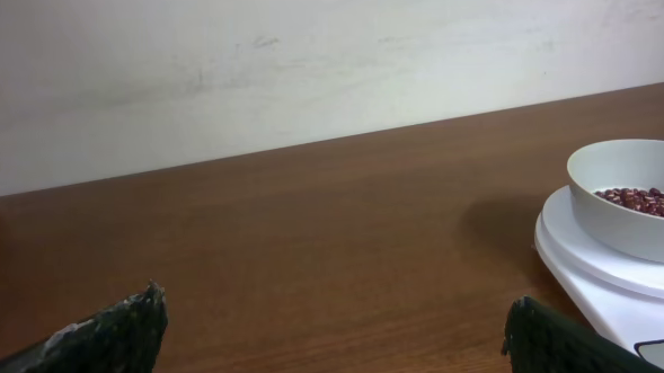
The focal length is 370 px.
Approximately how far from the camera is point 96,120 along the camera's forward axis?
587 mm

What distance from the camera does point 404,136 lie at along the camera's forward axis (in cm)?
59.2

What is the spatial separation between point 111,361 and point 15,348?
1.194 feet

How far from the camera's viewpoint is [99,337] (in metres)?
0.071

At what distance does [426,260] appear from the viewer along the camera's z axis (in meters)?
0.344

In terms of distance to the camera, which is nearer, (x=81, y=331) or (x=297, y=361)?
(x=81, y=331)

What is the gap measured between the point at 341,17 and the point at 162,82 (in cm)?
28.9

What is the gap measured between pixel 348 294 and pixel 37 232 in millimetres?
454

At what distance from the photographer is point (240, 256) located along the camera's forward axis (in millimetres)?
393

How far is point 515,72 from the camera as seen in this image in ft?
1.957

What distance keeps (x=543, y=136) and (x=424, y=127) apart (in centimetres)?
18.0

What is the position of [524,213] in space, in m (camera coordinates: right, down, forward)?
(0.204, 0.029, 0.379)

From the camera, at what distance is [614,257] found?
0.259m

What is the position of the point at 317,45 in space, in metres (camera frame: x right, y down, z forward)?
(-0.022, -0.215, 0.556)

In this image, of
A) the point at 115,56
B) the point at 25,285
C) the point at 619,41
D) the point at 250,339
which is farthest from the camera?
the point at 619,41

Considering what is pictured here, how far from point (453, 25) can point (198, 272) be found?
49.9 centimetres

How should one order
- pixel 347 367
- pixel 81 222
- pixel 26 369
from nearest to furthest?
pixel 26 369 < pixel 347 367 < pixel 81 222

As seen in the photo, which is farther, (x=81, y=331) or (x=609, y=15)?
(x=609, y=15)

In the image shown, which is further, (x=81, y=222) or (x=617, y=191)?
(x=81, y=222)

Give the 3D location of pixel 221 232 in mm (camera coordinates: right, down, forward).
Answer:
(-130, 55, 436)

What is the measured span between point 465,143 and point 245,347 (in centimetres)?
41.2

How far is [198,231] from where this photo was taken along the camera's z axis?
44.7 cm

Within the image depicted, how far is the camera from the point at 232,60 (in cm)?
55.8
